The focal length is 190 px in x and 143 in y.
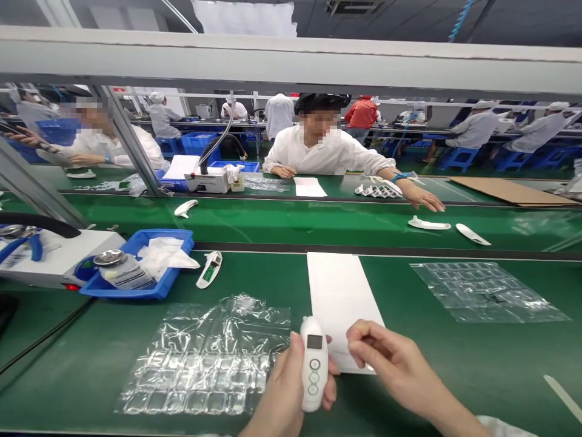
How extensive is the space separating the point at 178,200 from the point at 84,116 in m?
0.630

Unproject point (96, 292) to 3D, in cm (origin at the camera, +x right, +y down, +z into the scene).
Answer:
(-35.9, 18.1, 32.8)

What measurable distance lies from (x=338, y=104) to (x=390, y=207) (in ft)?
1.906

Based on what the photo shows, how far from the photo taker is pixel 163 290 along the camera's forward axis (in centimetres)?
36.0

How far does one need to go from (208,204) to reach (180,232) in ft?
1.382

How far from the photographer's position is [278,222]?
103.9 centimetres

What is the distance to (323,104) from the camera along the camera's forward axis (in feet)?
2.255

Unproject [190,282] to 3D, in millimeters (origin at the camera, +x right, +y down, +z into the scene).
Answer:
(-217, 183, 398)

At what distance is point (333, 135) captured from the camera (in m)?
0.926

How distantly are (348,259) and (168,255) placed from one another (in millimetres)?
443

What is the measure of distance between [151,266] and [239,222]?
1.876ft

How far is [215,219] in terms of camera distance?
3.041 ft

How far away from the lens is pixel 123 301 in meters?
0.359

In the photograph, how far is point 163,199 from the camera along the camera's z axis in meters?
0.785

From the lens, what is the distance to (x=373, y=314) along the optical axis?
37.7cm

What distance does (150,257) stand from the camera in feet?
1.414

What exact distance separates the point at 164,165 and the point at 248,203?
0.475 m

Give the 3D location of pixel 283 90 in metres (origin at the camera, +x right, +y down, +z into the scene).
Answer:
(-0.109, -2.390, 2.594)
